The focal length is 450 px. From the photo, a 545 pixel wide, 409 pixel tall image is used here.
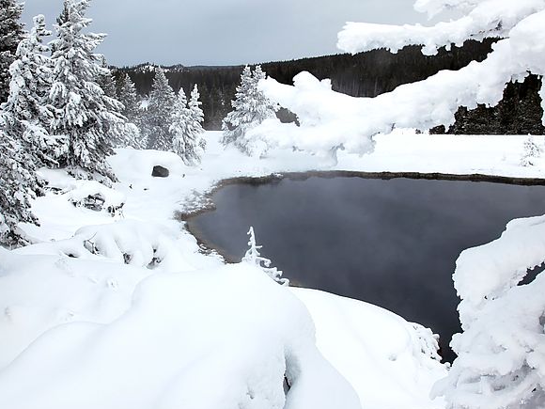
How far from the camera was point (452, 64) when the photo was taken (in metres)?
65.4

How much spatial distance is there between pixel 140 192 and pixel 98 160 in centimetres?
592

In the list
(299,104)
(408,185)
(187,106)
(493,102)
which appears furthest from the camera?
(187,106)

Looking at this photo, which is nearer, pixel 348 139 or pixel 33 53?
pixel 348 139

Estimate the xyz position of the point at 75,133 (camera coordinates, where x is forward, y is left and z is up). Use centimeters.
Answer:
(2548, 1123, 399)

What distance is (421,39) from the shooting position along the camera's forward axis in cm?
294

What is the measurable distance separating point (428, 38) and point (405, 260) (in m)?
22.1

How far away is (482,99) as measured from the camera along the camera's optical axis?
103 inches

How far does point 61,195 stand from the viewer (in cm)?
2282

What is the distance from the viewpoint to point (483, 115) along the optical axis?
59968mm

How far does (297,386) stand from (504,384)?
1954 mm

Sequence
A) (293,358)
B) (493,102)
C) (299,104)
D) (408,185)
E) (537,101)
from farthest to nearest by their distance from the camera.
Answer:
1. (537,101)
2. (408,185)
3. (293,358)
4. (299,104)
5. (493,102)

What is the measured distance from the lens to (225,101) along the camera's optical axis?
3184 inches

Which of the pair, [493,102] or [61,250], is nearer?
[493,102]

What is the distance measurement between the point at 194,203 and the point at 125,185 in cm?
533

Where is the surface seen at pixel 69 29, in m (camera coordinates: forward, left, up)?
(24.74, 11.12, 9.49)

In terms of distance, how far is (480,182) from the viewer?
39.6 m

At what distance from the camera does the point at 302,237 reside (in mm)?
27834

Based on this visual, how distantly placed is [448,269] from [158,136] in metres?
32.6

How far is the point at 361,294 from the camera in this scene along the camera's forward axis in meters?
19.9

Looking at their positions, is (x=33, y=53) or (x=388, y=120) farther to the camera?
(x=33, y=53)

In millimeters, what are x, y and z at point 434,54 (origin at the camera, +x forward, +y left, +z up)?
(3128, -1080, 1000)

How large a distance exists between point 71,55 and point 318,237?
17.4 meters
